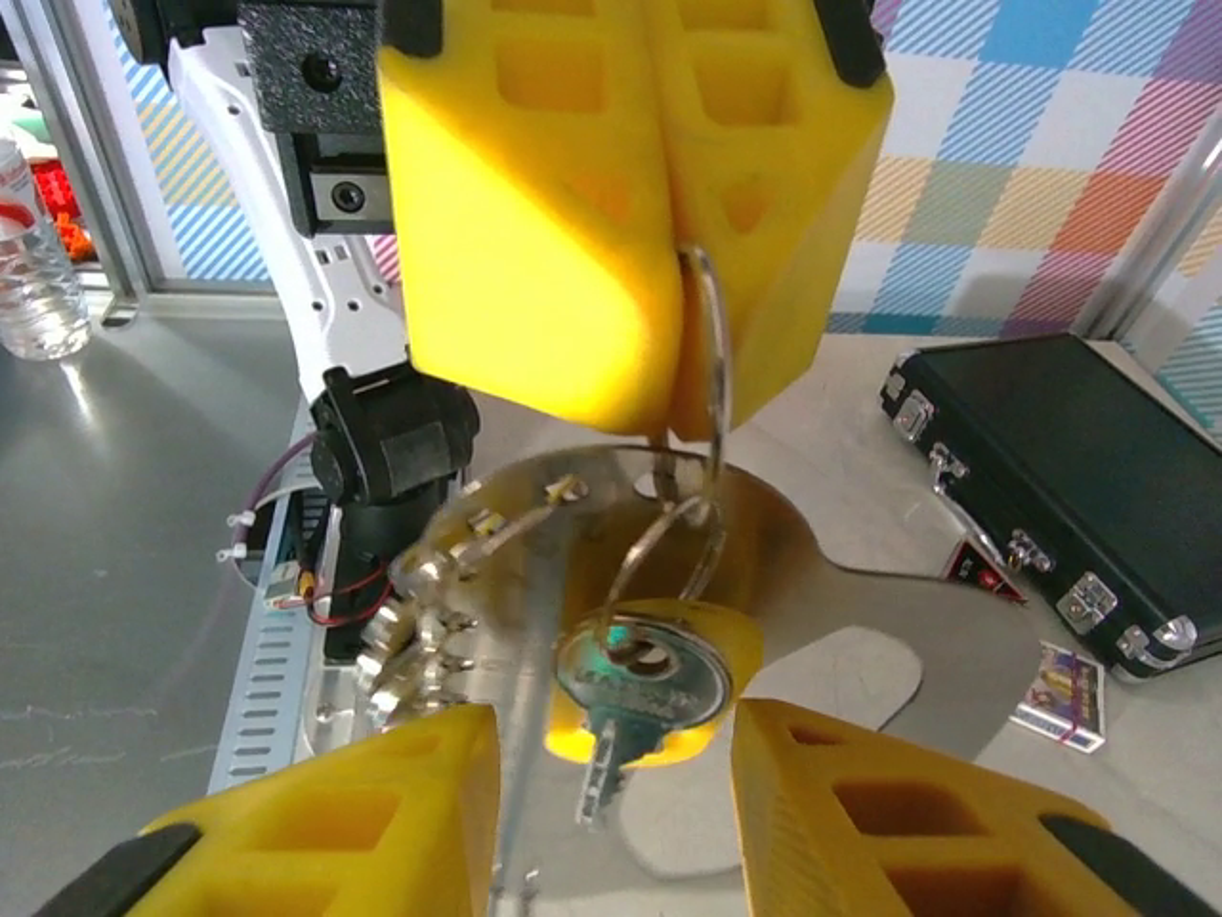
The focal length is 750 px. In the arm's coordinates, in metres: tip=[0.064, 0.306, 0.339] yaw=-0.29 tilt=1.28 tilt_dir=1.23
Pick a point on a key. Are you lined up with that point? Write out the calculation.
Key: at (673, 688)
Spot straight below the gripper: (614, 744)
Offset right in the picture: about 0.008 m
Offset up in the picture: about 0.008 m
Picture right, in the arm's axes = (cos(yaw), sin(yaw)) = (cos(-0.29), sin(-0.29)) = (0.958, -0.286)
Picture up, in the arm's axes = (-sin(yaw), cos(yaw)) = (0.286, 0.958)
Move = offset right * picture right + offset up * picture up = 0.008 * (0.958, -0.286) + 0.008 * (0.286, 0.958) = (0.010, 0.005) m
Goal = tip + move = (0.064, 0.306) + (0.010, 0.005) = (0.074, 0.311) m
Distance to move = sqrt(0.010^2 + 0.005^2) = 0.011 m
Lined up (within 0.02 m)? 0.011 < 0.02, so yes
